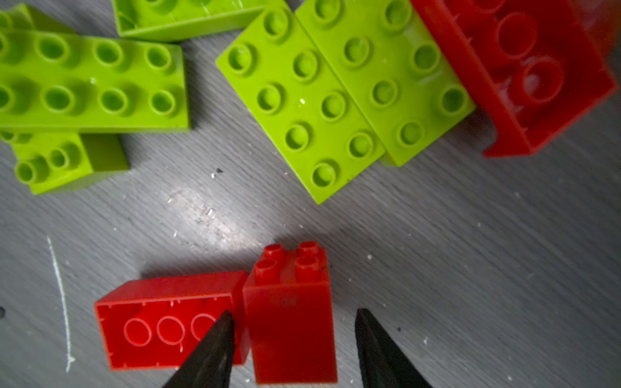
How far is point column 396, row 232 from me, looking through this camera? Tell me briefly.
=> 102 millimeters from the camera.
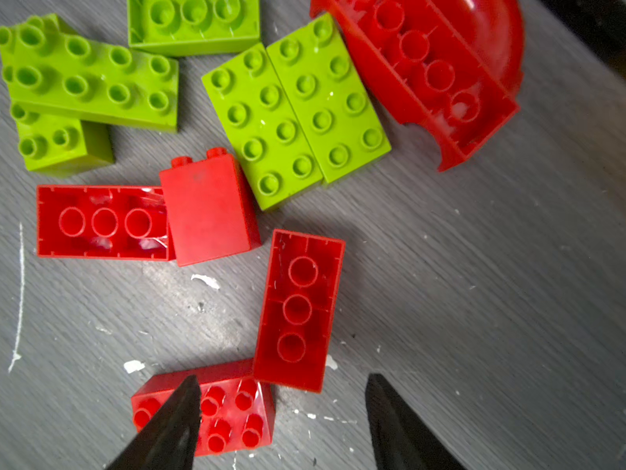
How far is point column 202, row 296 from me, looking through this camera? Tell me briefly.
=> 135 millimeters from the camera.
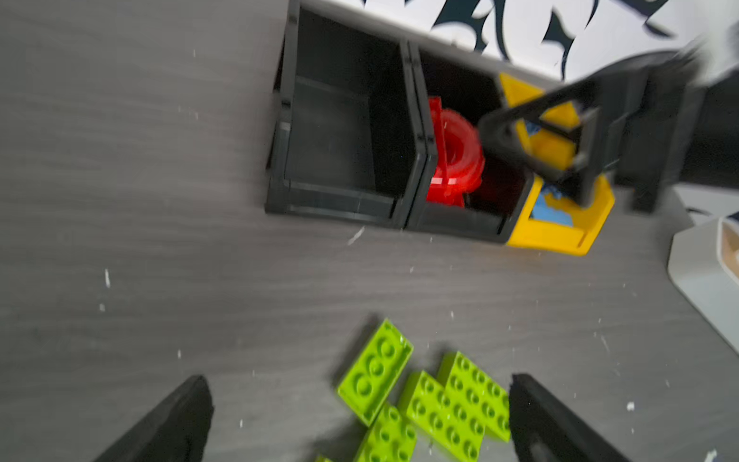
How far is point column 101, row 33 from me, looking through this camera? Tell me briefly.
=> 272 millimeters from the camera.
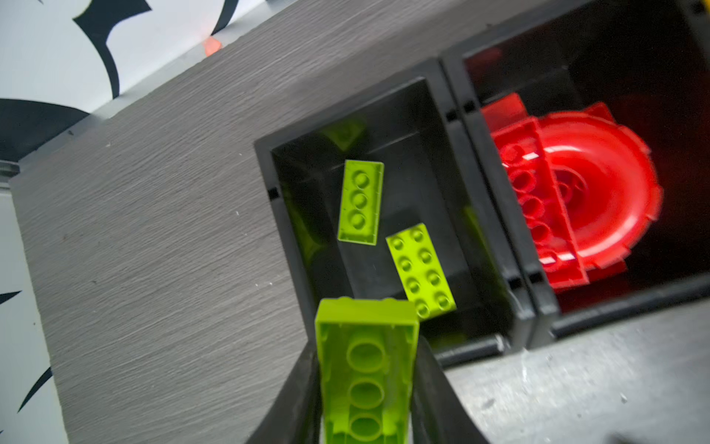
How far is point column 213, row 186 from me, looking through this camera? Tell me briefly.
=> 255 millimeters from the camera.
